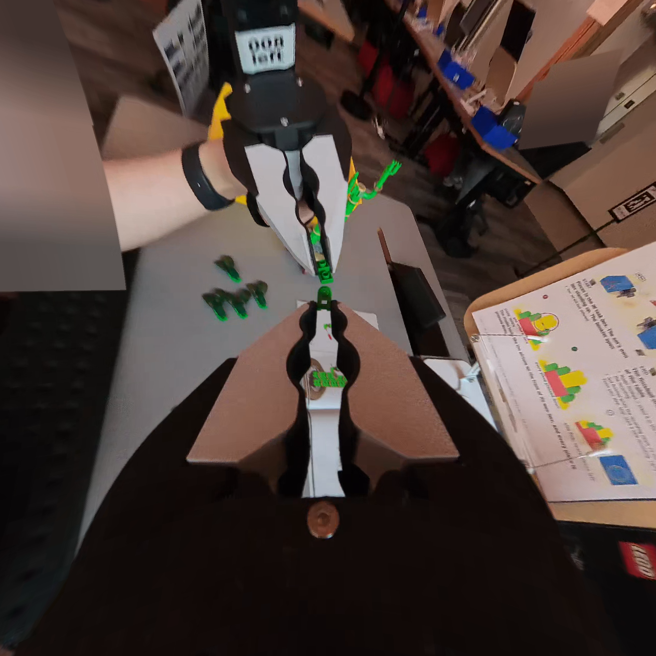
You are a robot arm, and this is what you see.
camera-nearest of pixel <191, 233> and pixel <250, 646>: pixel <250, 646>
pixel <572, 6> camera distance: 403.5 cm
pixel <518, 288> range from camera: 45.2 cm
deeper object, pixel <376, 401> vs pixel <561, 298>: pixel <561, 298>
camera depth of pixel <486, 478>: 6.0 cm
